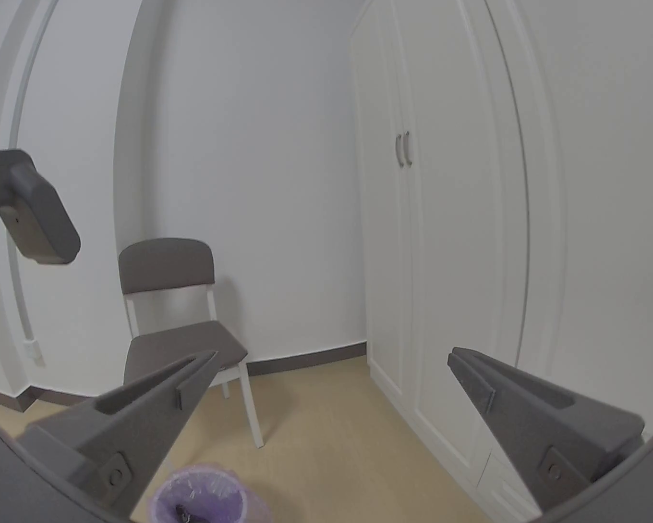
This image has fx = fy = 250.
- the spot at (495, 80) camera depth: 346 mm
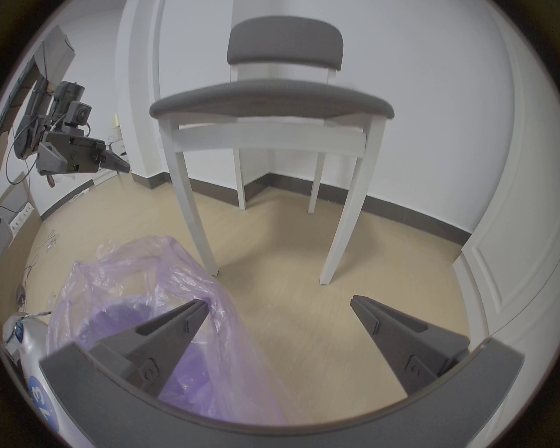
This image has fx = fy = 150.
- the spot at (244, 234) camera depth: 576 mm
